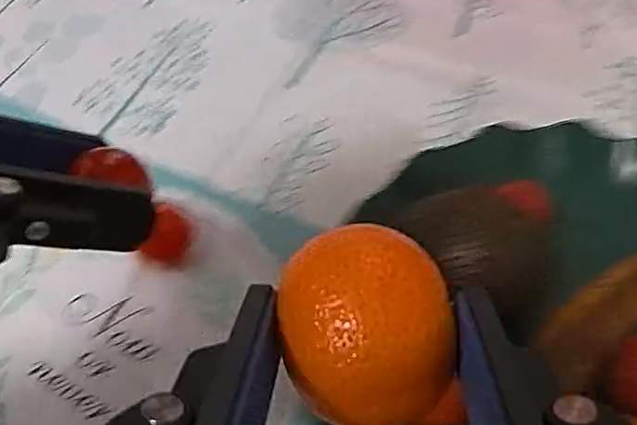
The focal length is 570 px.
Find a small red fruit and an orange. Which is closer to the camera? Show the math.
Small red fruit: pixel (169, 240), depth ≈ 26.1 cm
Orange: pixel (366, 328), depth ≈ 10.3 cm
Depths: 10.3 < 26.1
Answer: orange
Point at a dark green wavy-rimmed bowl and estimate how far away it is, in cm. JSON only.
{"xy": [625, 198], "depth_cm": 27.9}
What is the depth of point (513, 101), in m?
0.35
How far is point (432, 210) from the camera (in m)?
0.23
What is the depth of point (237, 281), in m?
0.27
